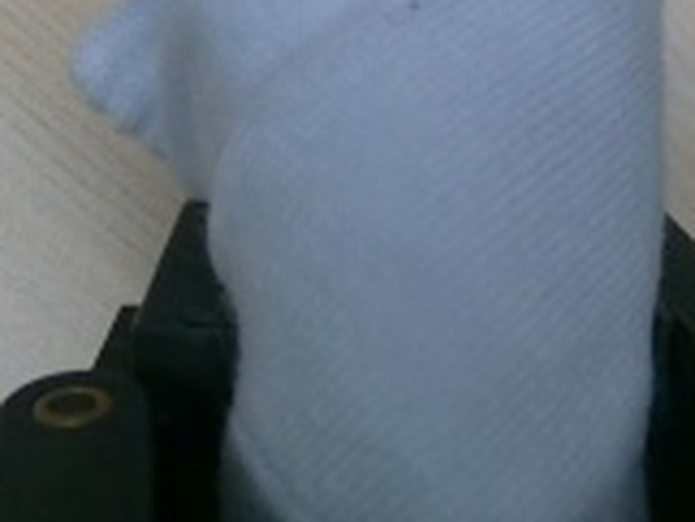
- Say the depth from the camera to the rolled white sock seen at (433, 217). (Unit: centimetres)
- 8cm.
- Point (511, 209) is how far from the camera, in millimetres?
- 76mm.
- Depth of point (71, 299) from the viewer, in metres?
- 0.15m.
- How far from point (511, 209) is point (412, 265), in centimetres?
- 1cm.
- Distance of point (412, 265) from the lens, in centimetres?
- 7cm.
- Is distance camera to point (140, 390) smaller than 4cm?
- No.
